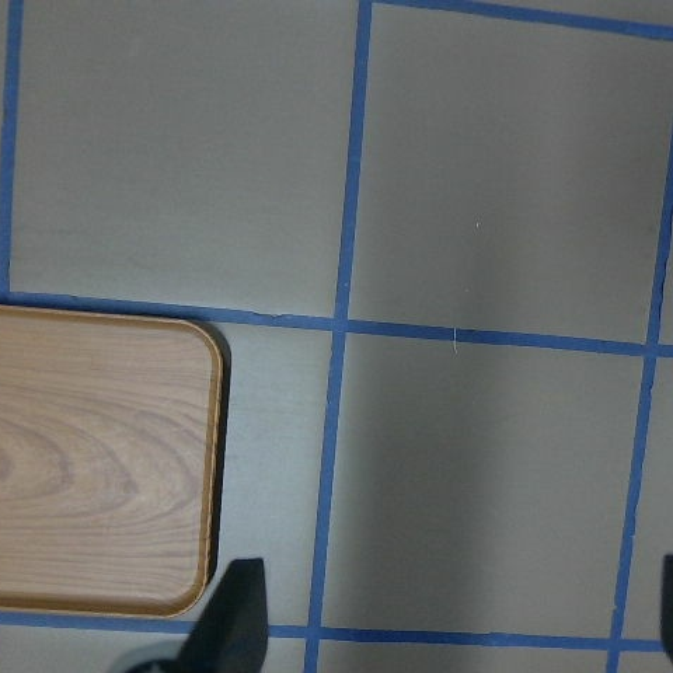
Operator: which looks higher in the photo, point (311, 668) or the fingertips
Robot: the fingertips
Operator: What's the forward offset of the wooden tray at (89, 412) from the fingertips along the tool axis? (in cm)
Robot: 31.3
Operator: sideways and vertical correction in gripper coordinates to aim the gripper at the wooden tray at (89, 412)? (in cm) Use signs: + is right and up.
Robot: (-24.7, -3.0)
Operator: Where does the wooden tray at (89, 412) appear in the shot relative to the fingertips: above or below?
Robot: above
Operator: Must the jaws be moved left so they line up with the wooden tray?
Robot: yes
